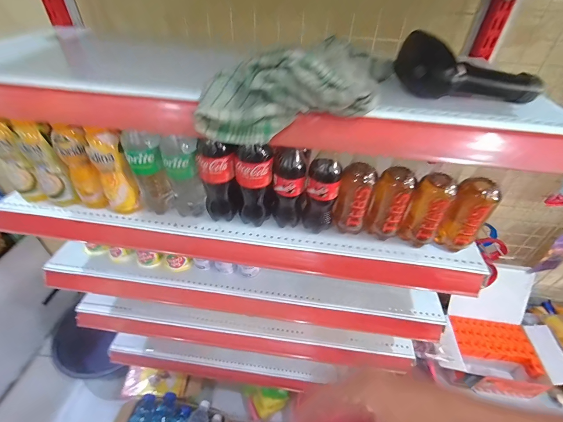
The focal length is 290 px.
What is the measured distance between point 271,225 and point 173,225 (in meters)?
0.177

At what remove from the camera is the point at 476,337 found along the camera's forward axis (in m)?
0.958

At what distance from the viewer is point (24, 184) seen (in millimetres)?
524

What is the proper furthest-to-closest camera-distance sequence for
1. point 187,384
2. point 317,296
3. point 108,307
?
point 187,384
point 108,307
point 317,296

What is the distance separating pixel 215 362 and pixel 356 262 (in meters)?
0.680

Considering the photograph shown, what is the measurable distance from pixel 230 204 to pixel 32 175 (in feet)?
1.182

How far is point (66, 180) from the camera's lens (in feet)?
1.692

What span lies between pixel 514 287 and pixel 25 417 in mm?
1910

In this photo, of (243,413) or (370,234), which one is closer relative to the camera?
(370,234)

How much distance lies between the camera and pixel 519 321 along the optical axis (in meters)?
0.990

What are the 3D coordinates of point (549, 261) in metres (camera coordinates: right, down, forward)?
(0.836, 0.157, 0.904)

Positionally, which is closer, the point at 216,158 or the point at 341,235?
the point at 216,158

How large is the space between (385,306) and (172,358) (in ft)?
2.307

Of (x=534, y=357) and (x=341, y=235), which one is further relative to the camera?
(x=534, y=357)

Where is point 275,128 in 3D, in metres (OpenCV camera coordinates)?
(-0.007, -0.094, 0.328)

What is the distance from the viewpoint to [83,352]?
4.127ft

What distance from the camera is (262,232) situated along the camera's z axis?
517mm

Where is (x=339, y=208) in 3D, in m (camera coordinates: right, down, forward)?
(0.101, -0.004, 0.506)

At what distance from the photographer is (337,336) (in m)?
0.747

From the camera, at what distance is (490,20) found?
21.50 inches

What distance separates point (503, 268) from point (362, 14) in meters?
0.914

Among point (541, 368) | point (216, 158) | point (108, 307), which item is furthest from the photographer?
point (541, 368)

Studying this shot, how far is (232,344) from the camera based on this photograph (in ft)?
2.547
